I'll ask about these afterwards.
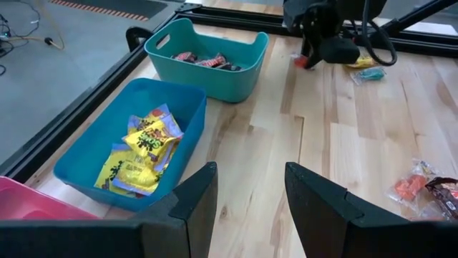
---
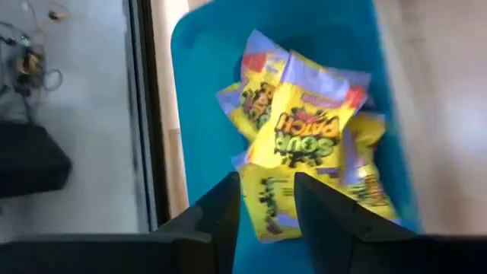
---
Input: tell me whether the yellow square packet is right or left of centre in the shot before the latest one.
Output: left
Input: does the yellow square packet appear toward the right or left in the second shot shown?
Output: right
